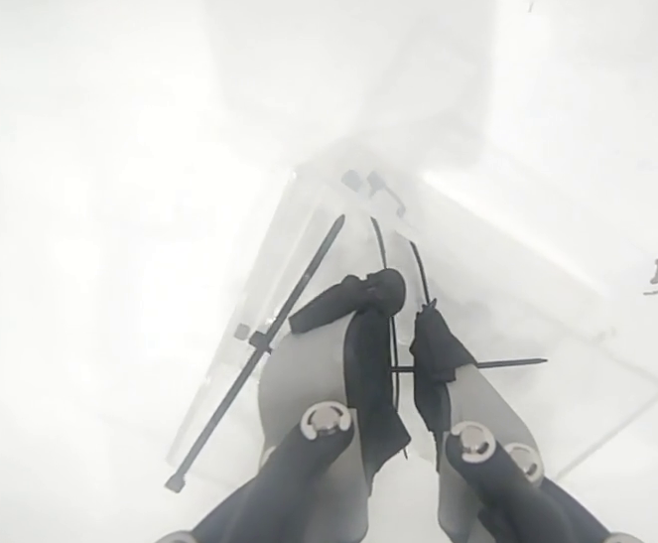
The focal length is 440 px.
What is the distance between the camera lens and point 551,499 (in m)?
0.07

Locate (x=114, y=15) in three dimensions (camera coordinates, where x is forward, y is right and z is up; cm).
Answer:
(12.8, -4.9, 6.0)

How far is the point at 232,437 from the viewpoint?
0.18 meters

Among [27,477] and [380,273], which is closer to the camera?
[380,273]

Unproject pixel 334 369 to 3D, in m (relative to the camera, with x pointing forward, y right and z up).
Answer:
(0.107, 0.002, -0.025)

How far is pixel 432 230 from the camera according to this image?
0.13 metres

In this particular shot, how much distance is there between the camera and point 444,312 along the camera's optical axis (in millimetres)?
137

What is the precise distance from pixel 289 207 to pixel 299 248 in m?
0.01

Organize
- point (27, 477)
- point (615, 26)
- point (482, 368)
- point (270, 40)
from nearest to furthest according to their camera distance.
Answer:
point (615, 26)
point (270, 40)
point (482, 368)
point (27, 477)

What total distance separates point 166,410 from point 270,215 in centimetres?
9.4

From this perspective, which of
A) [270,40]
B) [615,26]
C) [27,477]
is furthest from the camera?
[27,477]

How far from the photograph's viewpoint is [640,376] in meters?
0.13

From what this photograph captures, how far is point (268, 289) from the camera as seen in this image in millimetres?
148

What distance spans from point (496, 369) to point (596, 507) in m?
0.08

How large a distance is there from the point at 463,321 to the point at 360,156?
0.193 feet

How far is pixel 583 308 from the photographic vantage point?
126 mm

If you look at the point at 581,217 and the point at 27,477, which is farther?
the point at 27,477

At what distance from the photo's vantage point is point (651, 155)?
10.7 cm

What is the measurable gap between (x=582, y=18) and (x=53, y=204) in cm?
15.4

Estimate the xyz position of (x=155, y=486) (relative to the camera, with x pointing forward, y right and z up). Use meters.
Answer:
(0.201, -0.075, -0.097)

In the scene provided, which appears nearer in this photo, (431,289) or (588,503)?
(431,289)

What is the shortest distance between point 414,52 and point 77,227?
0.370 feet

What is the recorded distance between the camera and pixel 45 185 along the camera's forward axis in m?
0.15
